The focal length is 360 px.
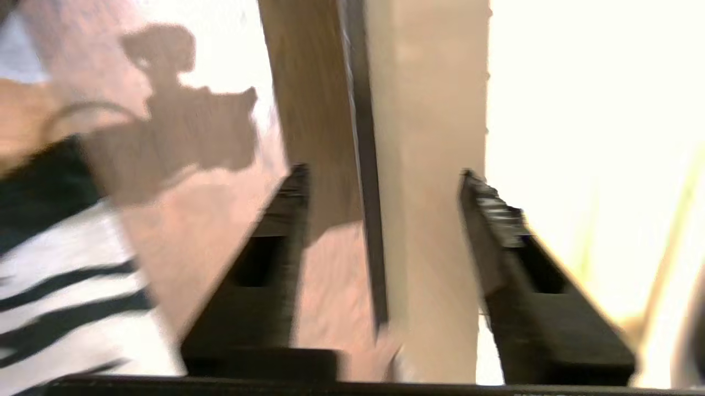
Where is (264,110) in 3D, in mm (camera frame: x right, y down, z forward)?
(-128, -127, 503)

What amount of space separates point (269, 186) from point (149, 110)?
0.187 meters

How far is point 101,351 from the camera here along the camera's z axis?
56.8cm

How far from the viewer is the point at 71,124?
44.5cm

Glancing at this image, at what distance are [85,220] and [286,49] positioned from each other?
14.31 inches

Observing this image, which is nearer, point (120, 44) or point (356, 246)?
point (120, 44)

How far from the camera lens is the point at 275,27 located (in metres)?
0.467

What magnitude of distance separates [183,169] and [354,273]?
1.099 feet

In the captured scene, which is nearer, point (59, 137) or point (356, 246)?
point (59, 137)

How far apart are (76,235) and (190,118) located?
23.1cm

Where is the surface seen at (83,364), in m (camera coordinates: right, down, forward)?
(-0.433, 0.260, 0.565)

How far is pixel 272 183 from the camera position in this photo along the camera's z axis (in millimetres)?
545

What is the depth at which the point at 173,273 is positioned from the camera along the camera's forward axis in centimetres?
55.7

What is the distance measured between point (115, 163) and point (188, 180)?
3.61 inches

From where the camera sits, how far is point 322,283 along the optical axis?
2.120ft

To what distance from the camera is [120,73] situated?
44.2 cm

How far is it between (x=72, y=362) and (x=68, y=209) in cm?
26.1

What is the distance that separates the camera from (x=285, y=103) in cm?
50.7

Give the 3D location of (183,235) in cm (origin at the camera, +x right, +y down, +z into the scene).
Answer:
(-26.1, 5.2, 53.9)

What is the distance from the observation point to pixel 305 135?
0.534 metres
